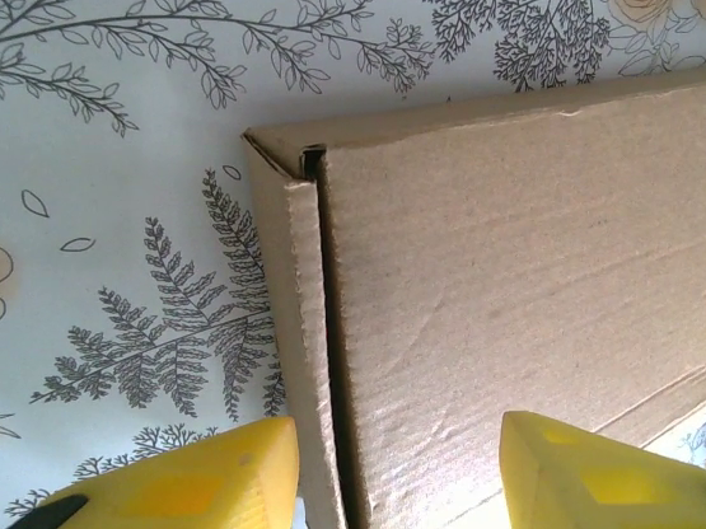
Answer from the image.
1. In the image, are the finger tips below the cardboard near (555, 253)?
yes
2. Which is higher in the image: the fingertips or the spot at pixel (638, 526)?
the fingertips
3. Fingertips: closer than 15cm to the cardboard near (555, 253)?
yes
